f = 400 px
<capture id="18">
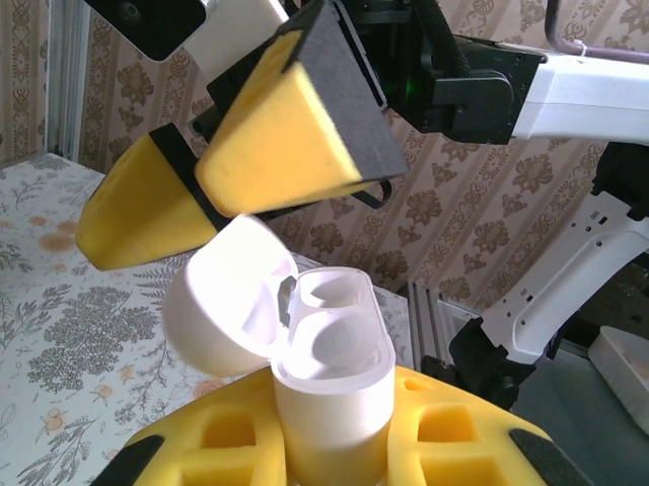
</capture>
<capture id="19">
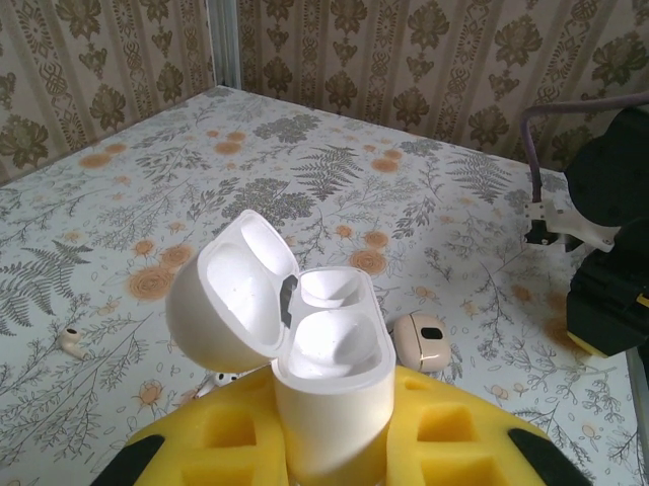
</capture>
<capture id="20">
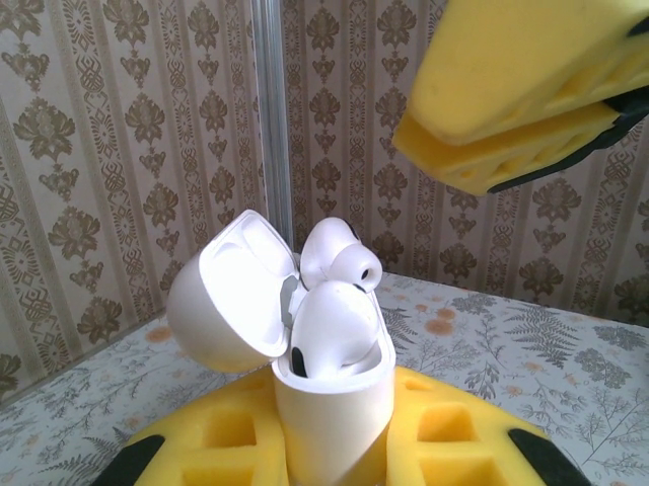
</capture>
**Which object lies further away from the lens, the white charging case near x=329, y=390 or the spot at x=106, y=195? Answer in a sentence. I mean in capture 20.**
Depth comparison of the white charging case near x=329, y=390 and the spot at x=106, y=195: the farther is the spot at x=106, y=195.

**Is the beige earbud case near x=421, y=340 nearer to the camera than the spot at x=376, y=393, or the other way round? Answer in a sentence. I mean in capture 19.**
Between the spot at x=376, y=393 and the beige earbud case near x=421, y=340, the one that comes first in depth is the spot at x=376, y=393.

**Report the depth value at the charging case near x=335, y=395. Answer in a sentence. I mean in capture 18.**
The distance from the camera to the charging case near x=335, y=395 is 59 millimeters.

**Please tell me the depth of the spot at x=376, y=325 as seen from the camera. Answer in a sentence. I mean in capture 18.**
The camera sees the spot at x=376, y=325 at a depth of 77 millimeters.

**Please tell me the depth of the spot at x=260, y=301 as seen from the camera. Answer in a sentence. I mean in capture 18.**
The camera sees the spot at x=260, y=301 at a depth of 76 millimeters.

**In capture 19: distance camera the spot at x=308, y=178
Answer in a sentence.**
From where the picture was taken, the spot at x=308, y=178 is about 548 millimeters away.

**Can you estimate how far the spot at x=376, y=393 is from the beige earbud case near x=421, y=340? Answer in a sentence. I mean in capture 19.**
The spot at x=376, y=393 lies at a distance from the beige earbud case near x=421, y=340 of about 281 millimeters.

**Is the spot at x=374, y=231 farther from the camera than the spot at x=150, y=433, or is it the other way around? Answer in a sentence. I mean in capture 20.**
Of the pair the spot at x=374, y=231 and the spot at x=150, y=433, the one farther out is the spot at x=374, y=231.

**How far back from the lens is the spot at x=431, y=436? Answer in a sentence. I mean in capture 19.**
The camera is separated from the spot at x=431, y=436 by 70 millimeters.

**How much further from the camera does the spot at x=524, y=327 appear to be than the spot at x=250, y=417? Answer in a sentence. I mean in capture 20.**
The spot at x=524, y=327 is farther from the camera than the spot at x=250, y=417 by 508 millimeters.

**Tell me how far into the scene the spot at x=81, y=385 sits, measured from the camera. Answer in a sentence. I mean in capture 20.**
The z-distance from the camera to the spot at x=81, y=385 is 482 millimeters.

